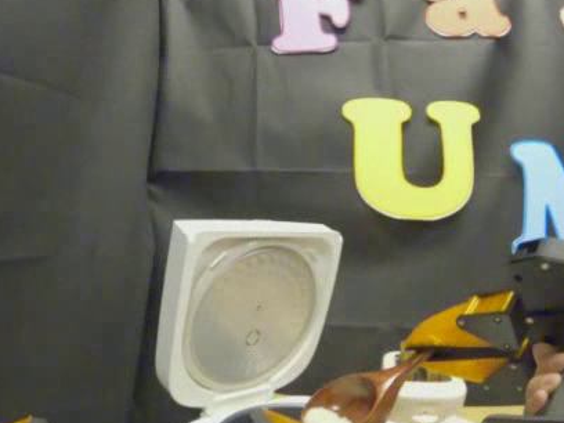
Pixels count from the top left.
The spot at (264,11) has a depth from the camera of 1.23 metres.
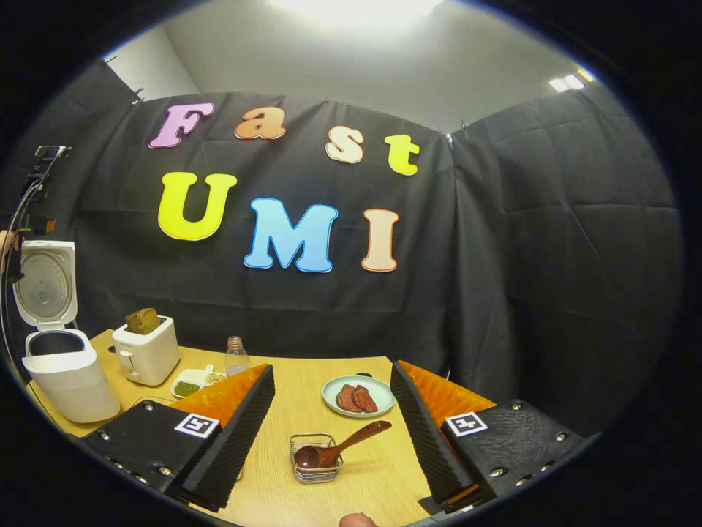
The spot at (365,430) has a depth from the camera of 0.24 metres.
